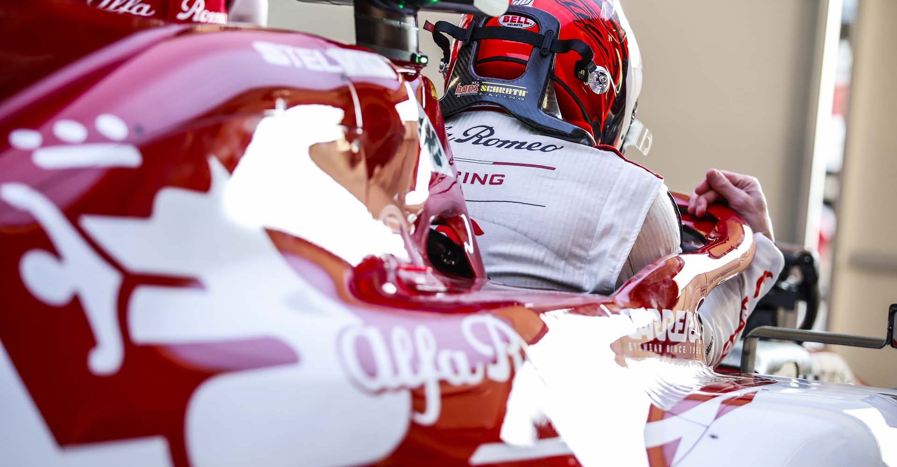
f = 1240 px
Where along the depth axis is the white racing suit at (583,219), counting from the camera (metres)? Reply in plain English.
=> Somewhere near 1.76 m.
